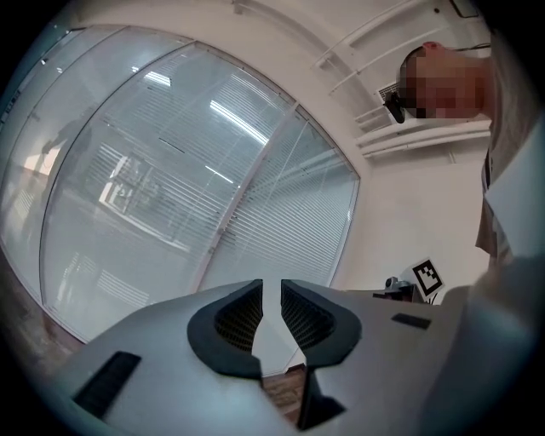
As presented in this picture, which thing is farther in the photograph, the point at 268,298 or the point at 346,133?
the point at 346,133

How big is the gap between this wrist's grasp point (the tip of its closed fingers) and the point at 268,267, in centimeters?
75.6

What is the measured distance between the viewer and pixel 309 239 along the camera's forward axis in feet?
3.254

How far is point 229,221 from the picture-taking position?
687 mm

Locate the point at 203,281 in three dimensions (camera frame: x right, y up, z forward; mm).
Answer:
(-381, -346, 604)

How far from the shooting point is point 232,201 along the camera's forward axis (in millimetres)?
674

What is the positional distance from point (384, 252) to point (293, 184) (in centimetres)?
120.3

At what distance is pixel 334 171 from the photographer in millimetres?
1150

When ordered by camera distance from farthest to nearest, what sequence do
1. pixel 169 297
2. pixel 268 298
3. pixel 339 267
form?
pixel 339 267
pixel 268 298
pixel 169 297

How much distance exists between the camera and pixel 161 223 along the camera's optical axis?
1.670 feet

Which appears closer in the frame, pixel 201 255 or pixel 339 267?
pixel 201 255

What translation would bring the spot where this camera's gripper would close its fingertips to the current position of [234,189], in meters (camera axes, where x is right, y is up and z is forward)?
(-0.225, 0.211, 0.581)

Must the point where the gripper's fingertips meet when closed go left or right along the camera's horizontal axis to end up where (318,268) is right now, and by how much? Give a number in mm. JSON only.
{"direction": "right", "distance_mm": 380}

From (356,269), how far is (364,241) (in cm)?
34.1

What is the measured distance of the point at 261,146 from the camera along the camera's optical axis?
0.768m

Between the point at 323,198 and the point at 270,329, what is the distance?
1164mm

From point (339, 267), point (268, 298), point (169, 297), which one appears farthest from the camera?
point (339, 267)

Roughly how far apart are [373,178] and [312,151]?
1248 mm

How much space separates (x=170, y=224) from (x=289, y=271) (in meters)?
0.808

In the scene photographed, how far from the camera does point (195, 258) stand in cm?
58.5

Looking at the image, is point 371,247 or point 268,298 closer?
point 268,298

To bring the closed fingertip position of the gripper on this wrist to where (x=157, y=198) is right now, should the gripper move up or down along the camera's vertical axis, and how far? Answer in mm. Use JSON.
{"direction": "up", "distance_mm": 145}

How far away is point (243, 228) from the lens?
2.401ft

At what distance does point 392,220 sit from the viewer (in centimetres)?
114.5

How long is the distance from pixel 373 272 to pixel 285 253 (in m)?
1.022

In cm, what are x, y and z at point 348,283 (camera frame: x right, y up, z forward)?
(83.0, -72.7, 121.8)

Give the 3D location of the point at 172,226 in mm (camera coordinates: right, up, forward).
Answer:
(-496, -42, 536)
